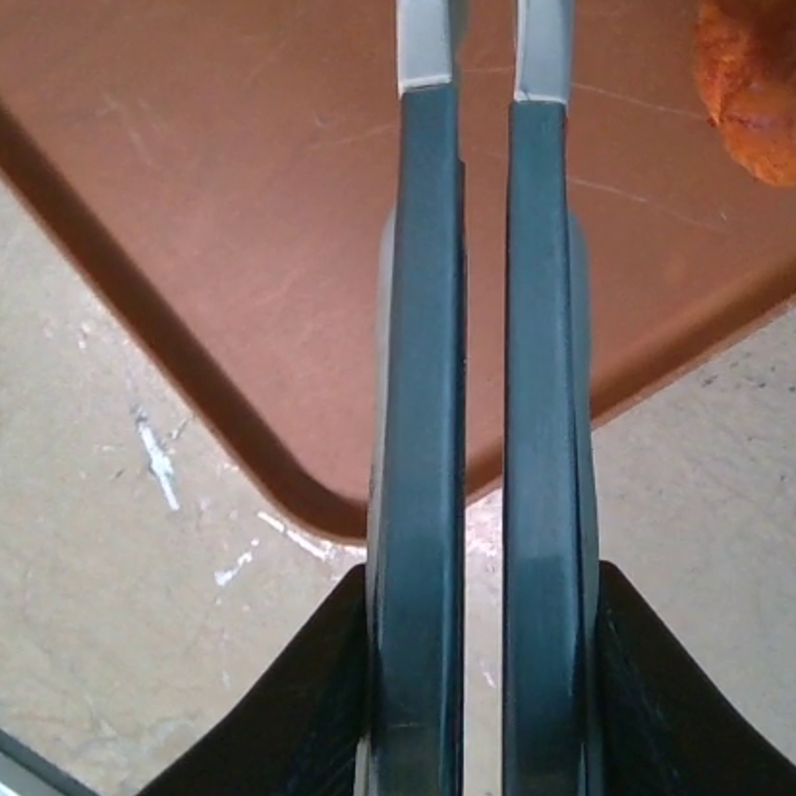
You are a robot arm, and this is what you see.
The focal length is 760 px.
What's the vertical direction in the image for the gripper to approach the tray at column 201, row 97? up
Looking at this image, would you say the tray at column 201, row 97 sits to the right of the gripper? Return a boolean. False
Would the fingertips end up beyond the tray at column 201, row 97 if the gripper moved forward exactly 20 cm? Return a boolean. True
